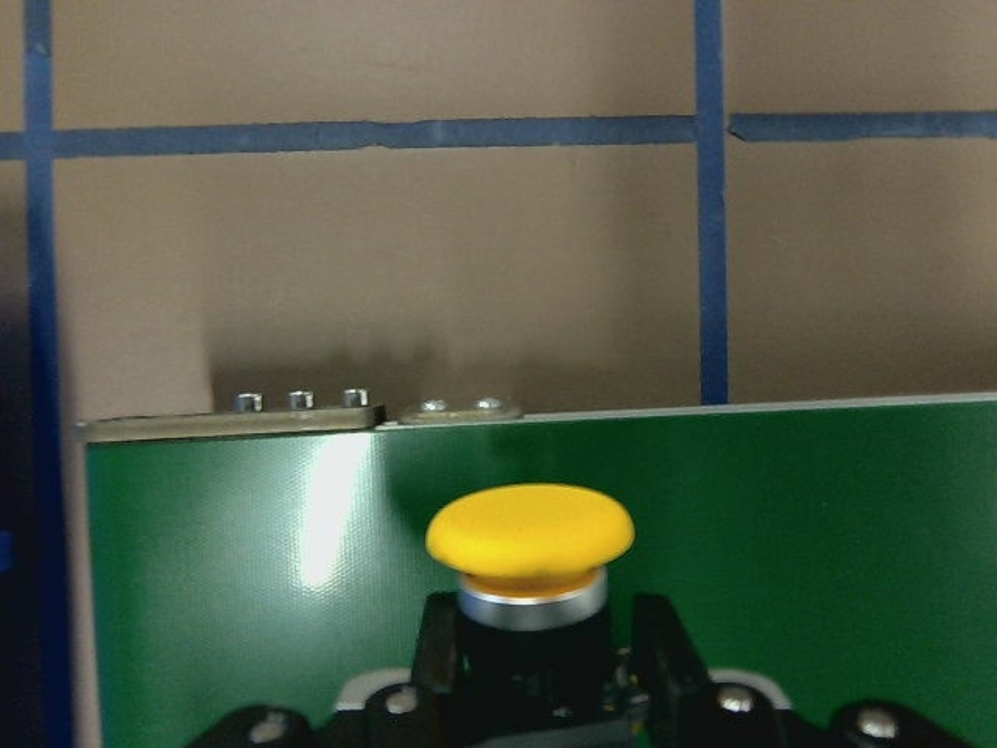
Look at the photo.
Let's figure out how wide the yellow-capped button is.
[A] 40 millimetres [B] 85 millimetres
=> [A]
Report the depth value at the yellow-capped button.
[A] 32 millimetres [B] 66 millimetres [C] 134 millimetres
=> [C]
